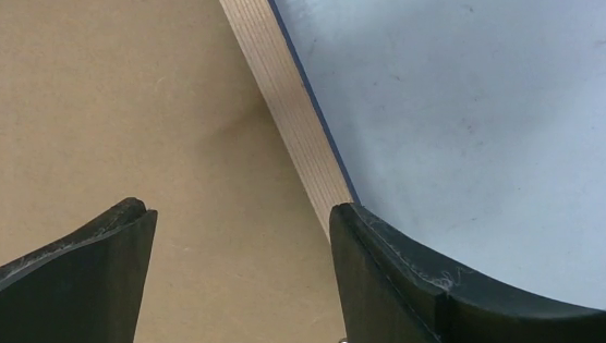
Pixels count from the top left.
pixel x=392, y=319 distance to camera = 3.5 inches
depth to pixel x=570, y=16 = 6.6 inches
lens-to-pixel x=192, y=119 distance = 7.3 inches
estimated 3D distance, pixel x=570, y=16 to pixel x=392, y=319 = 5.2 inches
